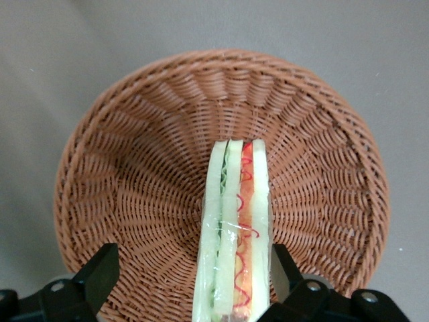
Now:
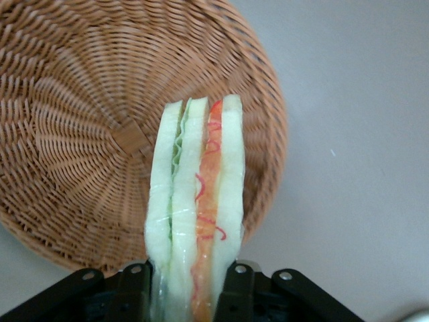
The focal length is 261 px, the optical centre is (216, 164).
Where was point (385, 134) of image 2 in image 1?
out of view
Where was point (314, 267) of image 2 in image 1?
out of view
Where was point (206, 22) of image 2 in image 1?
[329, 128]
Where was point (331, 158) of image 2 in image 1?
[397, 254]
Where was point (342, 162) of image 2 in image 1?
[407, 259]
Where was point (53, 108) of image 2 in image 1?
[146, 168]
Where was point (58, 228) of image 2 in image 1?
[124, 288]
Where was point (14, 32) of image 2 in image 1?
[140, 101]
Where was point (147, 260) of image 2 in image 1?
on the gripper
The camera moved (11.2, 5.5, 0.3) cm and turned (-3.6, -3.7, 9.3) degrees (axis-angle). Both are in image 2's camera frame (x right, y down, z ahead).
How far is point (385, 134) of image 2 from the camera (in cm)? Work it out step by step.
Match in image 1: out of view, so can't triangulate
Depth ≈ 27.4 cm
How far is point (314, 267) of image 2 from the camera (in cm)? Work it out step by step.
Match in image 1: out of view, so can't triangulate
Depth ≈ 32.0 cm
